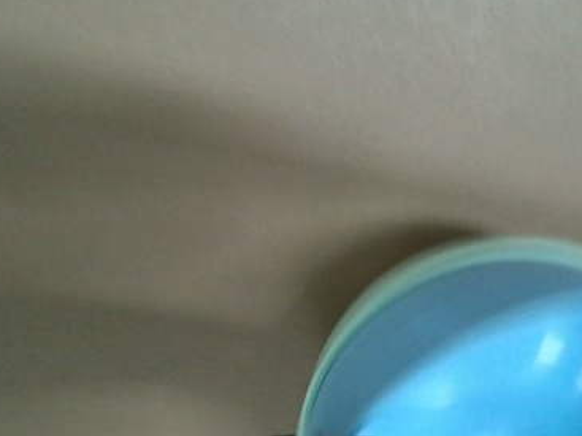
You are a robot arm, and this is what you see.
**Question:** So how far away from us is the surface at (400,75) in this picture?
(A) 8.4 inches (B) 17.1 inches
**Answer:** A

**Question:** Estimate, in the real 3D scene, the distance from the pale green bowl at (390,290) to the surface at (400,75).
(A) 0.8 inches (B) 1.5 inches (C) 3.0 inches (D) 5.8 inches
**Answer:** C

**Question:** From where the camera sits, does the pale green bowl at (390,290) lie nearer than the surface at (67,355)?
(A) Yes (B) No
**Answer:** A

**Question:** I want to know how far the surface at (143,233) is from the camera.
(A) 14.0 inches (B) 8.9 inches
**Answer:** B

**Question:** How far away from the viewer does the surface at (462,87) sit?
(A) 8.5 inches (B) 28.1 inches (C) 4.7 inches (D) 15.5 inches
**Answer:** A

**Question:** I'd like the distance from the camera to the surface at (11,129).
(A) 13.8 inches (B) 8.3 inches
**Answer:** B

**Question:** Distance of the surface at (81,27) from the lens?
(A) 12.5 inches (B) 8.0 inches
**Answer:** B

